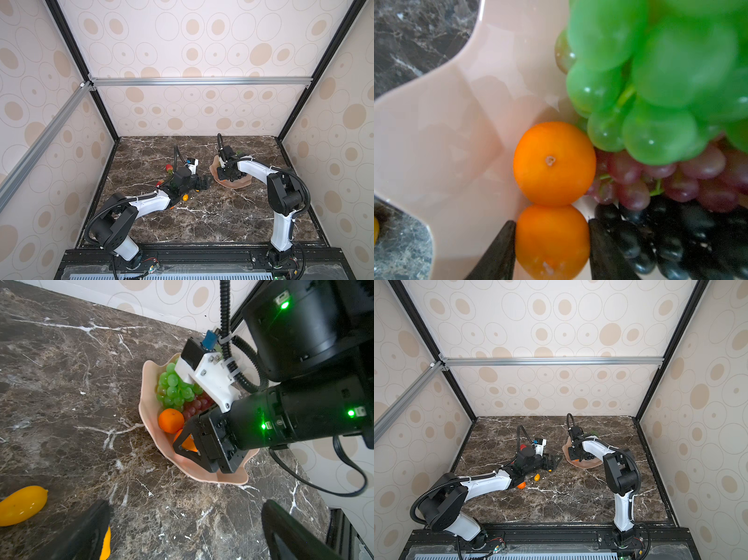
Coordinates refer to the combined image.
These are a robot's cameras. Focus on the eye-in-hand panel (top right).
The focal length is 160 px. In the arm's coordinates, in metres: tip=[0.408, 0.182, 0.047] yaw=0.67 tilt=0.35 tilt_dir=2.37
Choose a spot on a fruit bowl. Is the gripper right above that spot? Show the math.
Fruit bowl: pixel (438, 135)
Spot straight below the gripper: (551, 228)
Error right in the image ≈ -0.047 m
Error up in the image ≈ 0.055 m
Image right, in the arm's axes = (cos(yaw), sin(yaw)) = (cos(0.67), sin(0.67)) = (0.784, 0.621)
Image up, in the arm's axes = (-sin(yaw), cos(yaw)) = (-0.621, 0.784)
Move = error right * image right + error up * image up = -0.047 * (0.784, 0.621) + 0.055 * (-0.621, 0.784) = (-0.071, 0.014) m
Target = tip + move = (0.408, 0.182) + (-0.071, 0.014) = (0.337, 0.196) m
Distance to move = sqrt((-0.071)^2 + 0.014^2) = 0.072 m
Lined up (within 0.02 m)? 0.072 >= 0.02, so no
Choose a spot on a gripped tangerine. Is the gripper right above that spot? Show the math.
Gripped tangerine: pixel (552, 247)
Spot straight below the gripper: (551, 228)
Error right in the image ≈ 0.002 m
Error up in the image ≈ 0.004 m
Image right, in the arm's axes = (cos(yaw), sin(yaw)) = (cos(0.67), sin(0.67)) = (0.784, 0.621)
Image up, in the arm's axes = (-sin(yaw), cos(yaw)) = (-0.621, 0.784)
Move = error right * image right + error up * image up = 0.002 * (0.784, 0.621) + 0.004 * (-0.621, 0.784) = (-0.001, 0.004) m
Target = tip + move = (0.408, 0.182) + (-0.001, 0.004) = (0.407, 0.186) m
Distance to move = sqrt((-0.001)^2 + 0.004^2) = 0.004 m
Lined up (within 0.02 m)? 0.004 < 0.02, so yes
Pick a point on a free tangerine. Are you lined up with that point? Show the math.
Free tangerine: pixel (554, 163)
Spot straight below the gripper: (551, 228)
Error right in the image ≈ 0.002 m
Error up in the image ≈ 0.042 m
Image right, in the arm's axes = (cos(yaw), sin(yaw)) = (cos(0.67), sin(0.67)) = (0.784, 0.621)
Image up, in the arm's axes = (-sin(yaw), cos(yaw)) = (-0.621, 0.784)
Move = error right * image right + error up * image up = 0.002 * (0.784, 0.621) + 0.042 * (-0.621, 0.784) = (-0.025, 0.034) m
Target = tip + move = (0.408, 0.182) + (-0.025, 0.034) = (0.383, 0.216) m
Distance to move = sqrt((-0.025)^2 + 0.034^2) = 0.042 m
Lined up (within 0.02 m)? 0.042 >= 0.02, so no
